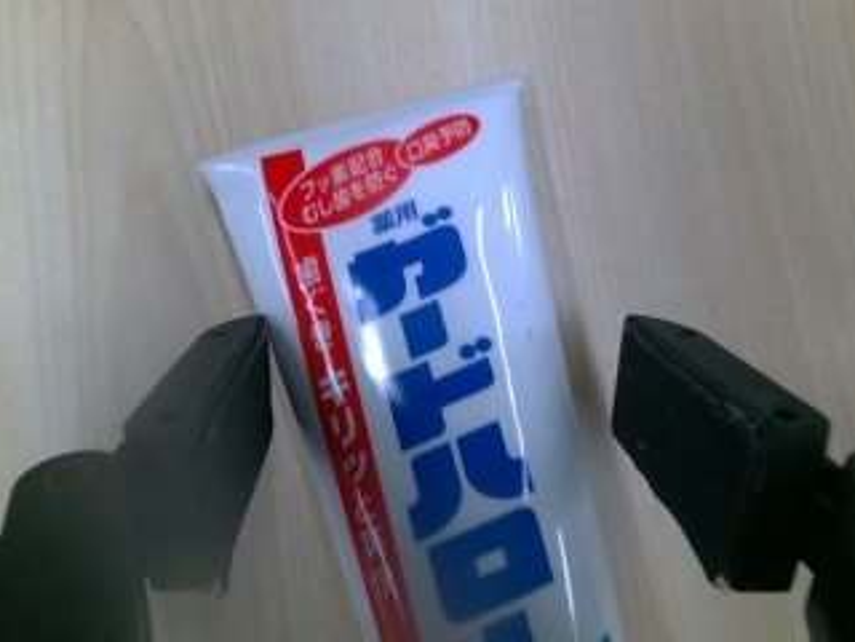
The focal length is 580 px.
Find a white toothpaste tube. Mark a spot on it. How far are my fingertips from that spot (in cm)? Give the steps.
Where the fingertips would meet: pixel (437, 354), depth ≈ 11.2 cm
White toothpaste tube: pixel (428, 389), depth ≈ 9.2 cm
Forward = object depth - fingertip depth = 9.2 - 11.2 = -2.0 cm
Right of the fingertips ≈ -0.3 cm
Down from the fingertips ≈ 0.4 cm
Total distance = sqrt(forward^2 + right^2 + down^2) = sqrt((-2.0)^2 + (-0.3)^2 + 0.4^2) = 2.1 cm
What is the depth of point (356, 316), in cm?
9.5
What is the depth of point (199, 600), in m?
0.122
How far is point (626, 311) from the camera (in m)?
0.121
